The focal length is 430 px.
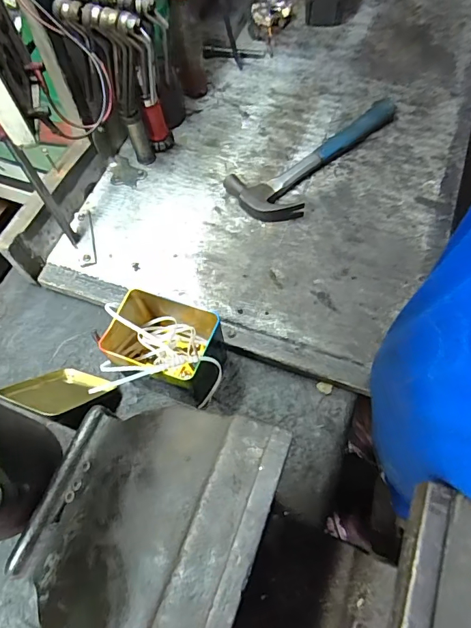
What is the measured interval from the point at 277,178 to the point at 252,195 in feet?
0.180

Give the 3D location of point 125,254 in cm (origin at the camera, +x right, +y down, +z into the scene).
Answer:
(-17.2, -9.4, 67.2)

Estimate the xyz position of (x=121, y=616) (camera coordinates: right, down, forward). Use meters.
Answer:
(-0.072, 0.191, 0.270)

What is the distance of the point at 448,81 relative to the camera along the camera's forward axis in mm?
816

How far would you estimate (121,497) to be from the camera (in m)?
0.316

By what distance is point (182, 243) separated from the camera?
2.212 feet

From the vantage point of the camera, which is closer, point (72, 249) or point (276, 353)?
point (276, 353)

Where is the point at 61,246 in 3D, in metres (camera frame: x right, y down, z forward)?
(-0.278, -0.108, 0.684)

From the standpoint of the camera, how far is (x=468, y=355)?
27.7cm

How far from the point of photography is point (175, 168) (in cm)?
74.8

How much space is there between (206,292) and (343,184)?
11.90 inches

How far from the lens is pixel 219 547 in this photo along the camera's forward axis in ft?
0.904

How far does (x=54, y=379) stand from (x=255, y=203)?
0.397 meters

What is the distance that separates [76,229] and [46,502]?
45.3cm

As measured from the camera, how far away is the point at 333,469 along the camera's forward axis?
542mm

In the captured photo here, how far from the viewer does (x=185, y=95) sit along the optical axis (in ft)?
2.673

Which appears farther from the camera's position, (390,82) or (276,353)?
(390,82)

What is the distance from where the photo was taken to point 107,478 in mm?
337

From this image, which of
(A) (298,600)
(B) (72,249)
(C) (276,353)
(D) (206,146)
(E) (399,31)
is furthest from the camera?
(E) (399,31)

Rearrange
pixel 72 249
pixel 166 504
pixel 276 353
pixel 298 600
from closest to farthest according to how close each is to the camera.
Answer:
pixel 166 504 < pixel 298 600 < pixel 276 353 < pixel 72 249

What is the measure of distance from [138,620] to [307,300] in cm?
44.8

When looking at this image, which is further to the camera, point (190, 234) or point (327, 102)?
point (327, 102)

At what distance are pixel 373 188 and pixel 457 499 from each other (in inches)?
21.58
